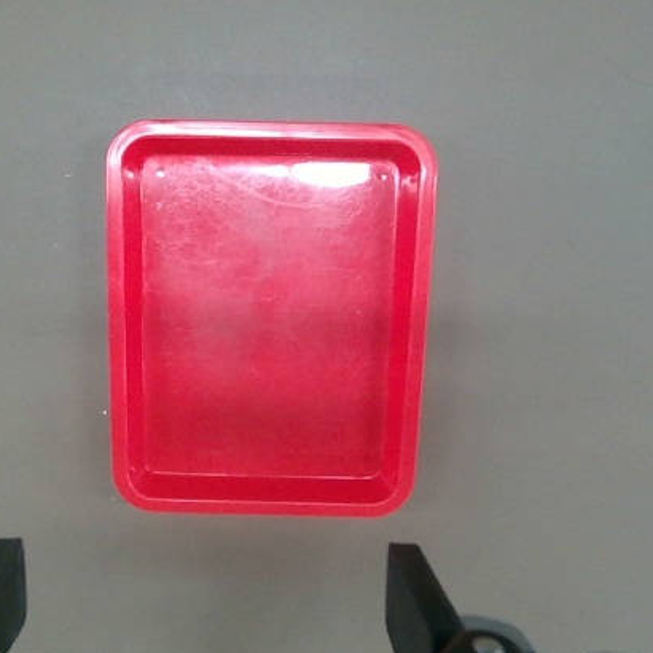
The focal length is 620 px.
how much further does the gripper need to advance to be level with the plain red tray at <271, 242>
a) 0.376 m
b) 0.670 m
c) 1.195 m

a) 0.376 m

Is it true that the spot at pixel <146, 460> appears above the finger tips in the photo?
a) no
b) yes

b) yes

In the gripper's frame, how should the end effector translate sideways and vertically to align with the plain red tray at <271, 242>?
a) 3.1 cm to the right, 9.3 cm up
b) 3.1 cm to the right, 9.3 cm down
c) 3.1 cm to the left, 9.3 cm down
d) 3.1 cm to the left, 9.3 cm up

a) 3.1 cm to the right, 9.3 cm up

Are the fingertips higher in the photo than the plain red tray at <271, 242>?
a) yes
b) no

b) no

